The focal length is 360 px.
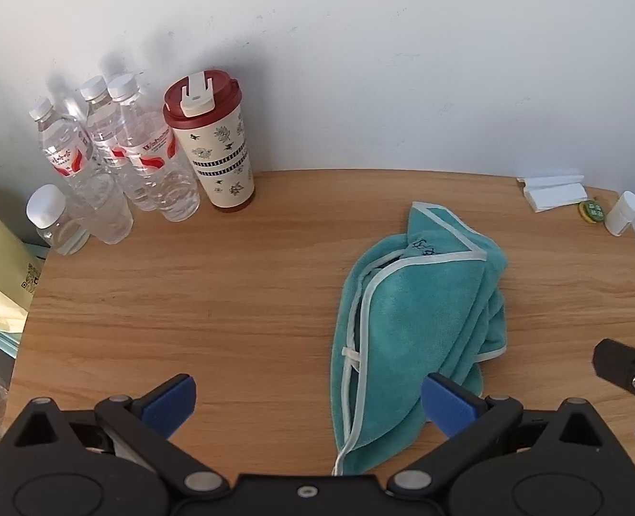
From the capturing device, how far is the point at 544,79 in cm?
33.9

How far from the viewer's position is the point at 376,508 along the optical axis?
48mm

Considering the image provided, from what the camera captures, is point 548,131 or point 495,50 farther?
point 548,131

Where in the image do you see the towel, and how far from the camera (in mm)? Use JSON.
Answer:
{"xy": [415, 325], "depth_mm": 336}

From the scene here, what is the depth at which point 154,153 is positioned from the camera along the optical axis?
0.369m

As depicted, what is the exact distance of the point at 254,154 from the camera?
492mm

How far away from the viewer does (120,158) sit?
382 millimetres

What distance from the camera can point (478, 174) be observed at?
0.501 metres

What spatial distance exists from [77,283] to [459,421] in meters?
0.534

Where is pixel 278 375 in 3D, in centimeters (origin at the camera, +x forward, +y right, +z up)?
(37.8, -4.2, -12.9)

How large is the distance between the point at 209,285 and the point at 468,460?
0.412 metres

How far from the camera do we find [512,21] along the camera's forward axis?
0.283 meters

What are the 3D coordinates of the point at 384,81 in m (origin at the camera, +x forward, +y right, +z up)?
(0.382, 0.079, 0.208)

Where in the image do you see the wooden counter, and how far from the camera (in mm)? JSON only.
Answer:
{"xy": [214, 297], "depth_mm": 429}

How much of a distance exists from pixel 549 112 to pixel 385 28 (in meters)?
0.253

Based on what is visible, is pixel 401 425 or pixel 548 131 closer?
pixel 401 425

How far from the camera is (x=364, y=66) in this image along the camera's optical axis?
1.196 feet

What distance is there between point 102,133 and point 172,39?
137 millimetres
